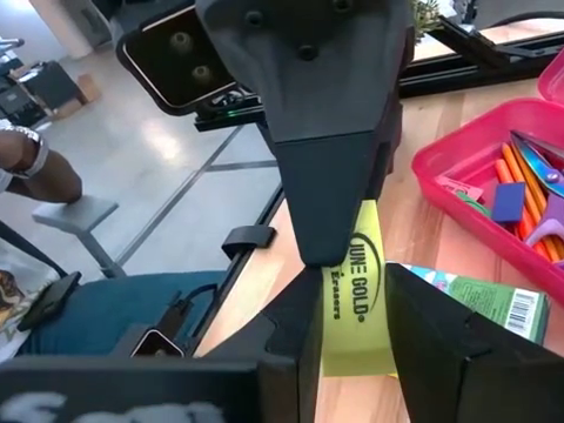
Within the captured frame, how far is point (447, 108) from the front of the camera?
1.470 ft

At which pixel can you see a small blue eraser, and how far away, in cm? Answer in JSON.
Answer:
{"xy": [509, 202], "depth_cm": 28.1}

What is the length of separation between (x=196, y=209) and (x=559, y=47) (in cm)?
199.8

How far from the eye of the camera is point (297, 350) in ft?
0.198

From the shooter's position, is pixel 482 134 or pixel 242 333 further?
pixel 482 134

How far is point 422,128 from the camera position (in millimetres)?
437

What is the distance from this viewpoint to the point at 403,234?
0.328 m

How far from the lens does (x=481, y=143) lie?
0.351m

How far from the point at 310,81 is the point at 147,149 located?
339.7 centimetres

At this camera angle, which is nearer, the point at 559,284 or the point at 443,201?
the point at 559,284

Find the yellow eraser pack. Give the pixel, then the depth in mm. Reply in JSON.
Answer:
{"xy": [353, 294], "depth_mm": 103}

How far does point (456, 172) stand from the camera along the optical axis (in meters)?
0.350

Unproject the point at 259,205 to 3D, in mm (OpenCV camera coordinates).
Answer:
(-115, -34, 2014)

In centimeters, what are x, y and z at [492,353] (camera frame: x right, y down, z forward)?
(3.3, 2.2, 5.6)

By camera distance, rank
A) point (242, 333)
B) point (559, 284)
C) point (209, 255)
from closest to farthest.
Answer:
1. point (242, 333)
2. point (559, 284)
3. point (209, 255)

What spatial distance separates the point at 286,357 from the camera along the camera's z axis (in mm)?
58

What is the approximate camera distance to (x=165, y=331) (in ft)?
1.021

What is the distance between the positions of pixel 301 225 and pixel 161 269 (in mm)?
1935

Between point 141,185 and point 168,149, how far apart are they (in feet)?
1.465
